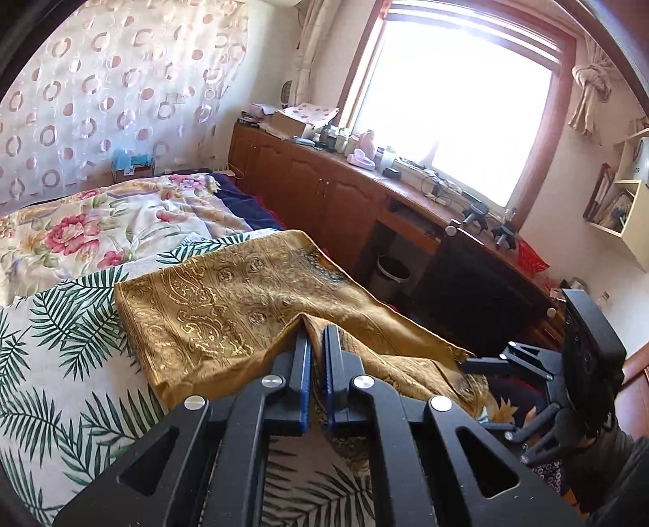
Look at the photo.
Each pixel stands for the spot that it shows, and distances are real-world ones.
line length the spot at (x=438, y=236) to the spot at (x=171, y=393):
121.9 cm
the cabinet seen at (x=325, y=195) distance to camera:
142.2 cm
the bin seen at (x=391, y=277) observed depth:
136.8 cm
